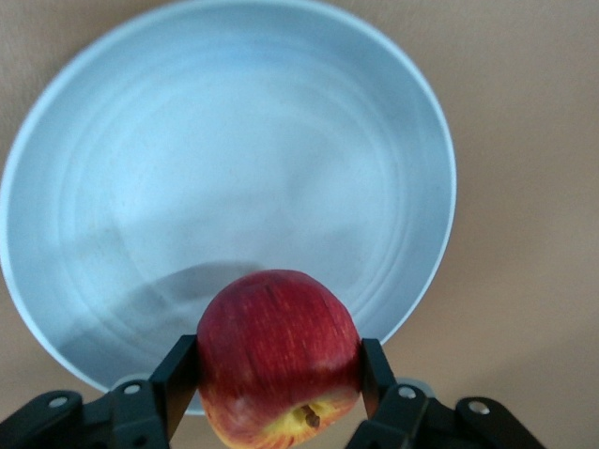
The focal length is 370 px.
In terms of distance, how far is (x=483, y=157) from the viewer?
0.713 feet

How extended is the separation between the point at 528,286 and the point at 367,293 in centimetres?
15.9

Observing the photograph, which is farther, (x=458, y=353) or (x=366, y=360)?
(x=458, y=353)

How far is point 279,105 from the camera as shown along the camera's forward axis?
0.158 metres

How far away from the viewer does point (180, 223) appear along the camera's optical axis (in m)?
0.168

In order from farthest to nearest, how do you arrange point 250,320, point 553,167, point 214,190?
point 553,167, point 214,190, point 250,320

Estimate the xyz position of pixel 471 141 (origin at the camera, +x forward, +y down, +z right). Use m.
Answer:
(0.210, -0.048, 0.100)

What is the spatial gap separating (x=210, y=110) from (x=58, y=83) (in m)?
0.052

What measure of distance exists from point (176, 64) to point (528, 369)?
15.20 inches

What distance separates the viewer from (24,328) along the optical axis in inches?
6.72

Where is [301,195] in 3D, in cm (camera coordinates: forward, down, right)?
(18.1, -1.4, 0.1)

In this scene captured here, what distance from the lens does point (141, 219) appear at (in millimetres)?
161

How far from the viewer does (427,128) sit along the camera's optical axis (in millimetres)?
172

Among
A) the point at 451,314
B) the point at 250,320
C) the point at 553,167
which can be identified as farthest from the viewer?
the point at 451,314

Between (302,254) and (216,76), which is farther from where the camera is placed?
(302,254)

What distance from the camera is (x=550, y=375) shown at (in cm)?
35.8

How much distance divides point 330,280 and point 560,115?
0.176 m

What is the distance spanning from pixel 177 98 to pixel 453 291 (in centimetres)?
21.8

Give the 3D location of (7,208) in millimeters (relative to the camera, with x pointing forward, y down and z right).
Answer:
(126, -6, -101)

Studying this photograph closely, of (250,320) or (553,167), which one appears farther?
(553,167)

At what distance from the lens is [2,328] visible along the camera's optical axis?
0.167 metres

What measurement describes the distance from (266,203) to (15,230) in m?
0.099

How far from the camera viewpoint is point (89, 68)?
0.398 feet
